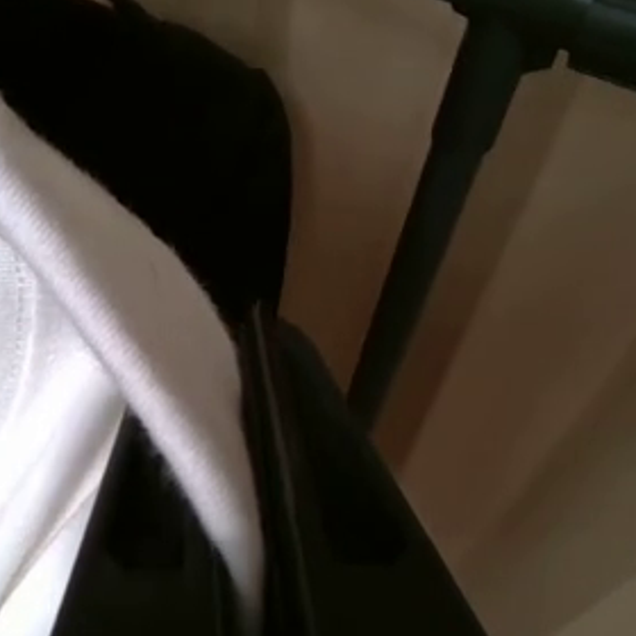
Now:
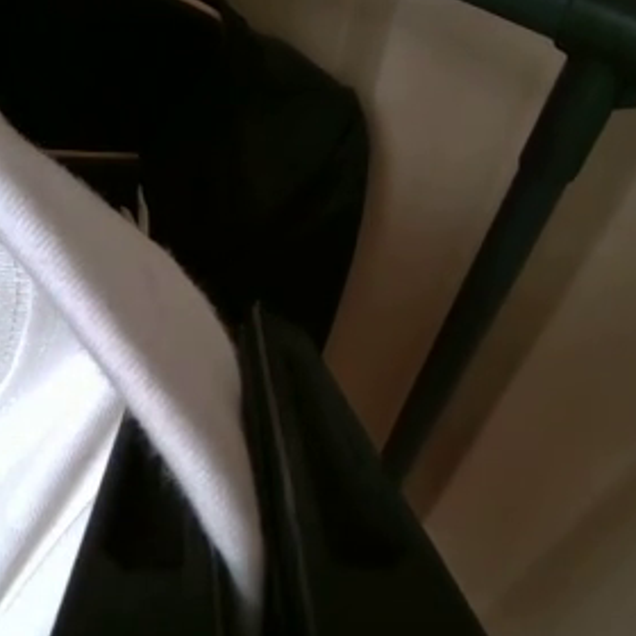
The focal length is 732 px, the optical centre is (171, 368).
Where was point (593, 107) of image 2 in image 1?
[502, 72]
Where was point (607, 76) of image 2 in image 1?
[511, 39]
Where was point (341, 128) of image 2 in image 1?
[254, 111]
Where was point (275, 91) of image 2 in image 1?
[182, 80]
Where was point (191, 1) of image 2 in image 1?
out of view
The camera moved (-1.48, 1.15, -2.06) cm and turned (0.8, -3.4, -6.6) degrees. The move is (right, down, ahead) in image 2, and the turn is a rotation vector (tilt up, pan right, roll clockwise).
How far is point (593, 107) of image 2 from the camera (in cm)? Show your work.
Match in image 1: (502, 72)
Lens distortion: too large to triangulate
Depth ≈ 24.5 cm
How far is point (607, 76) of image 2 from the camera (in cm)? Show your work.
Match in image 1: (511, 39)
Lens distortion: too large to triangulate
Depth ≈ 23.8 cm
